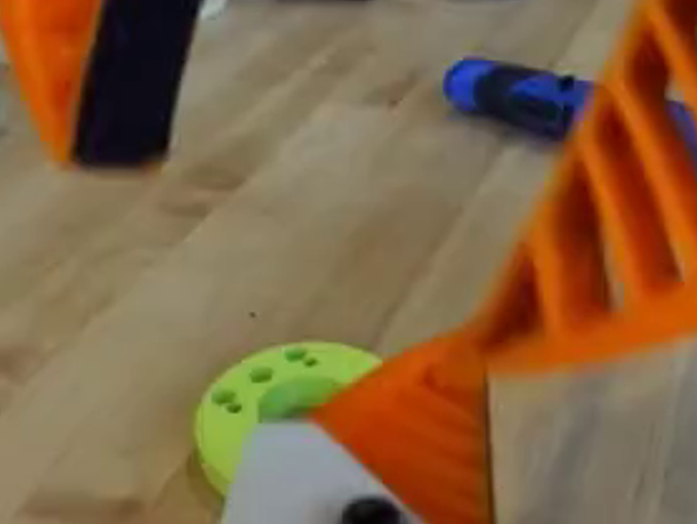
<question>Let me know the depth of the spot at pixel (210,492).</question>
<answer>0.376 m.</answer>
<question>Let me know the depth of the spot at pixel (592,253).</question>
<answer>0.103 m.</answer>
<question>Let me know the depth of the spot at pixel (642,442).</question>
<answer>0.381 m.</answer>
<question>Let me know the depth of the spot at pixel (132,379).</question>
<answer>0.436 m.</answer>
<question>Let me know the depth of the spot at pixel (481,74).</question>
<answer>0.629 m.</answer>
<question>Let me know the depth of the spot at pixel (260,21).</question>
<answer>0.813 m.</answer>
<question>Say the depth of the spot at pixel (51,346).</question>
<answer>0.459 m.</answer>
